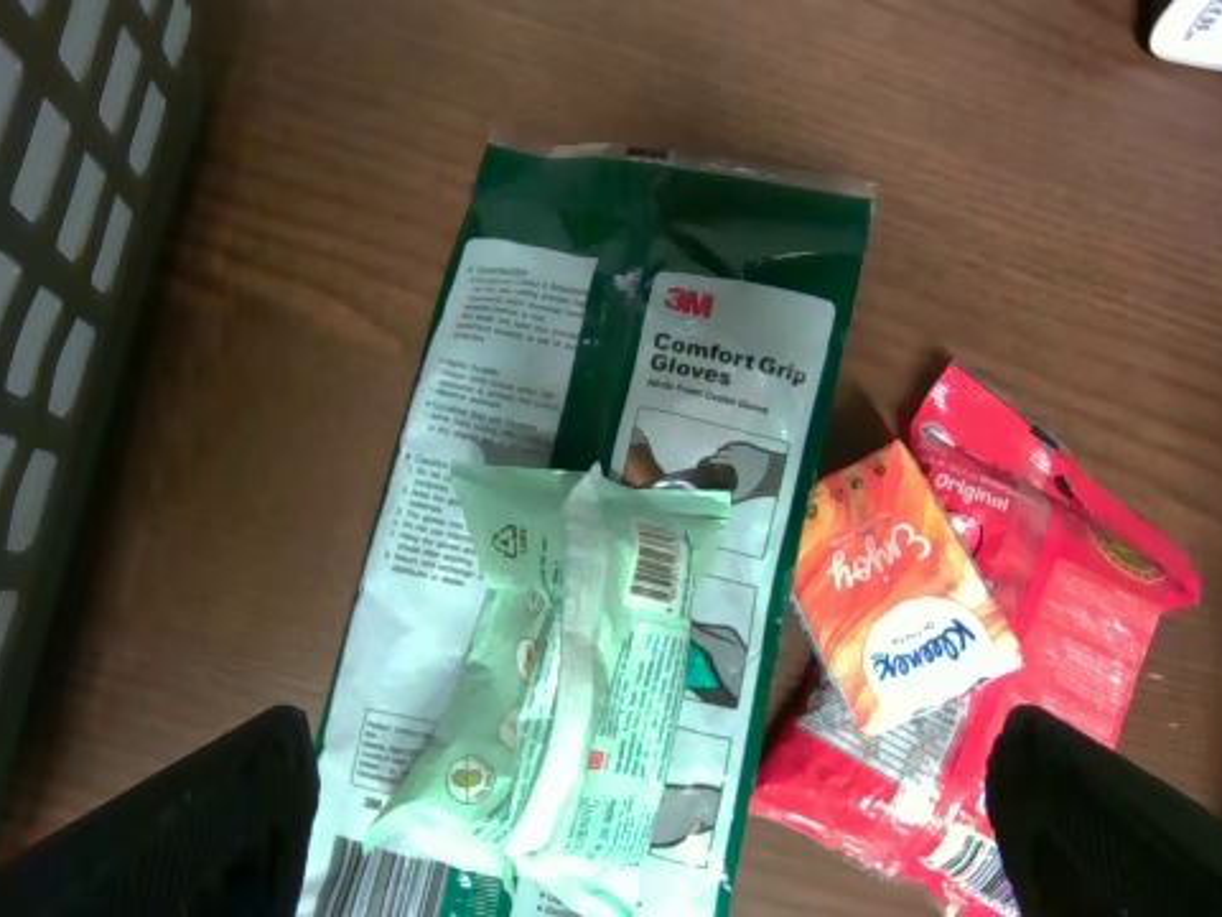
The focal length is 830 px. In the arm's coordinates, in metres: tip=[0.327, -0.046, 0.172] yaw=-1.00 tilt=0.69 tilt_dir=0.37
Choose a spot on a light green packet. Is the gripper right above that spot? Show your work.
Light green packet: at (528, 798)
Where the gripper would land: (564, 691)
Gap right in the picture: about -0.009 m
Gap up in the picture: about -0.027 m
Picture right, in the arm's axes = (cos(yaw), sin(yaw)) = (cos(-1.00), sin(-1.00)) = (0.540, -0.841)
Picture up, in the arm's axes = (-sin(yaw), cos(yaw)) = (0.841, 0.540)
Move = gap right * picture right + gap up * picture up = -0.009 * (0.540, -0.841) + (-0.027) * (0.841, 0.540) = (-0.028, -0.007) m
Goal = tip + move = (0.327, -0.046) + (-0.028, -0.007) = (0.299, -0.053) m
Length of the move = sqrt((-0.028)^2 + (-0.007)^2) = 0.029 m
Lined up (within 0.02 m)? 0.029 >= 0.02, so no
